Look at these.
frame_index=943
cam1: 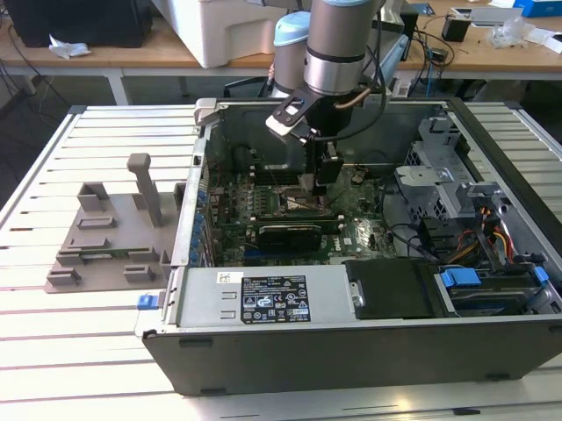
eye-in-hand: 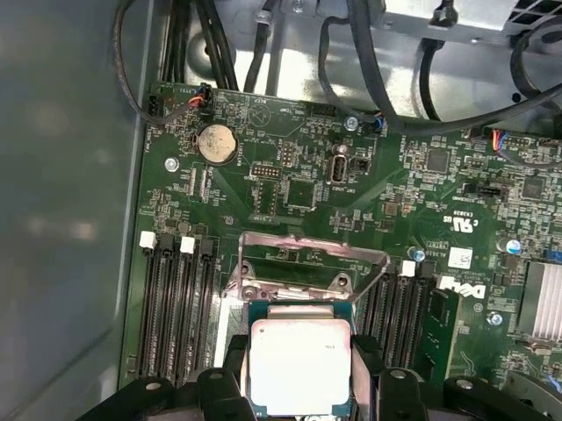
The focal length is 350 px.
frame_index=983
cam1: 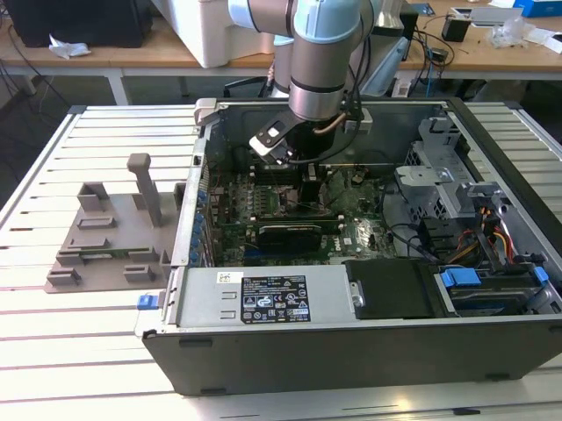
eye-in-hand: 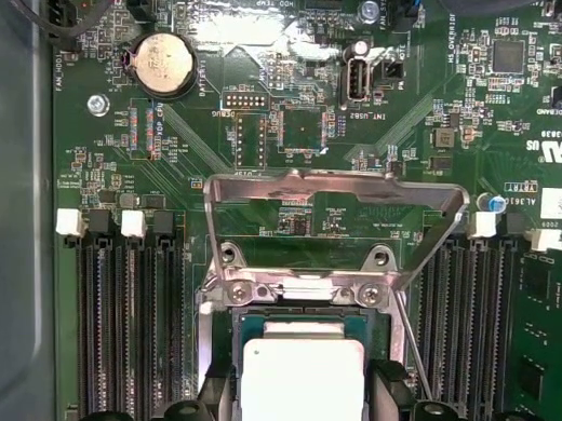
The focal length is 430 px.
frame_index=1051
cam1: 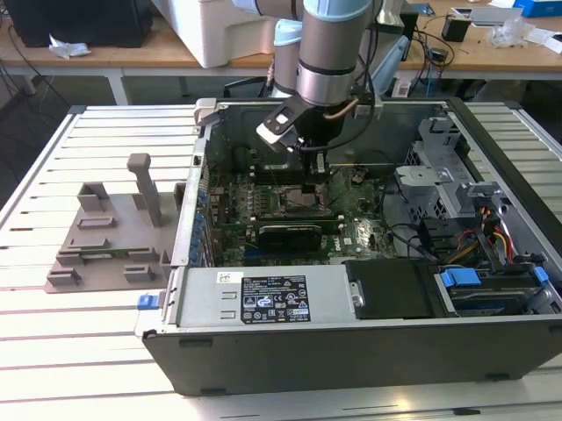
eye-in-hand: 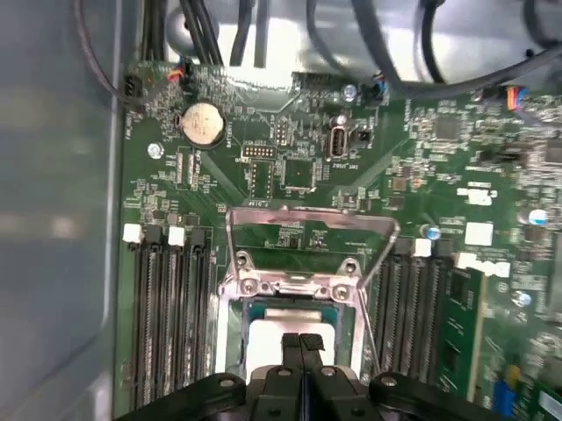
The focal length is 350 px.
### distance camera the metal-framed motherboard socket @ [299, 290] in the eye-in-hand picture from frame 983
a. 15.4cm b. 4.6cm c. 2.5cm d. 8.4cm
a

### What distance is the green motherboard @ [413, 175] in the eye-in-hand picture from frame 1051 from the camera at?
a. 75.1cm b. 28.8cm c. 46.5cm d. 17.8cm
d

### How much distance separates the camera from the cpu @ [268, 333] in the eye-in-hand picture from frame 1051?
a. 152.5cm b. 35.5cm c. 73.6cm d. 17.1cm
d

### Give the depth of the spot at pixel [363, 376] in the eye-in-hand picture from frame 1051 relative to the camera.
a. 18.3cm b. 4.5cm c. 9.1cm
a

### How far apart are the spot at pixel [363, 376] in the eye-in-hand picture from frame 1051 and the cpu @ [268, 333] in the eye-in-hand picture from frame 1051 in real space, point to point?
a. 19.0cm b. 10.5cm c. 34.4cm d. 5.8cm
d

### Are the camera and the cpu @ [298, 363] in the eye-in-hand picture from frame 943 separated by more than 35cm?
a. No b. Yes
a

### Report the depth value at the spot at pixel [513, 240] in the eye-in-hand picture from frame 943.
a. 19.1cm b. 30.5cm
a

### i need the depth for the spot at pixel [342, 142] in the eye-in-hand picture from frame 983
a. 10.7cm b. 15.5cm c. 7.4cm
b

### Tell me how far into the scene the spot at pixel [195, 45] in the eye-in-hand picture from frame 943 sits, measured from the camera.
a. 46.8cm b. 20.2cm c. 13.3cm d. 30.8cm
b

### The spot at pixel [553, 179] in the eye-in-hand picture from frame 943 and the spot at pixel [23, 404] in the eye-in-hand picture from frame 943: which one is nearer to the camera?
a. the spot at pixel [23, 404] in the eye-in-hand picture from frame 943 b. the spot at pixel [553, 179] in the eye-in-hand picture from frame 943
a

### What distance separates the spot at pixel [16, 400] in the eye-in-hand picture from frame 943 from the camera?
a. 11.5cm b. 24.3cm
a

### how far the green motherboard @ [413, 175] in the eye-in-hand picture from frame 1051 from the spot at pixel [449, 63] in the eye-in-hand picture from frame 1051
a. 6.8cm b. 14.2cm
a

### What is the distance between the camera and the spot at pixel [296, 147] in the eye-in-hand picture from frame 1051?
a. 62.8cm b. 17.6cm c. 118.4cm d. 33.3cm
b

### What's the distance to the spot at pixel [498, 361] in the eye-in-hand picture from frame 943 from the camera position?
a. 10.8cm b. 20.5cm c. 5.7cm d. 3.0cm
b

